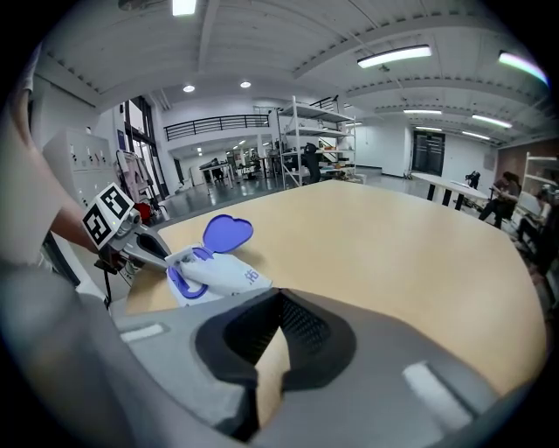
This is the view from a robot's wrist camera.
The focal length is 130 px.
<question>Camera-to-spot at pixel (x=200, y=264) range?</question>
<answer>about 167 mm</answer>
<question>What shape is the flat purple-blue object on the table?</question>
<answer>Like a heart</answer>
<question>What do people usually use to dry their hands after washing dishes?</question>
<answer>A kitchen towel</answer>
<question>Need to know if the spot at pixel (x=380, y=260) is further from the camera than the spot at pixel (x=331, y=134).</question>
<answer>no</answer>
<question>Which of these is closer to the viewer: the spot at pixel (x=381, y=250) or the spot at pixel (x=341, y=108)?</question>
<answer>the spot at pixel (x=381, y=250)</answer>
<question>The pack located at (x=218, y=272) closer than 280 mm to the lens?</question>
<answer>yes</answer>
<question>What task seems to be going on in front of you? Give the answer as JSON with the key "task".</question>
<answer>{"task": "handling a white and blue package on a table with grippers"}</answer>
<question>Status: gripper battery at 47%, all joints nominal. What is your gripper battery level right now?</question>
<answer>My gripper battery is at 47%.</answer>
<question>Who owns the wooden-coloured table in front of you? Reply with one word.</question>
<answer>Unknown</answer>
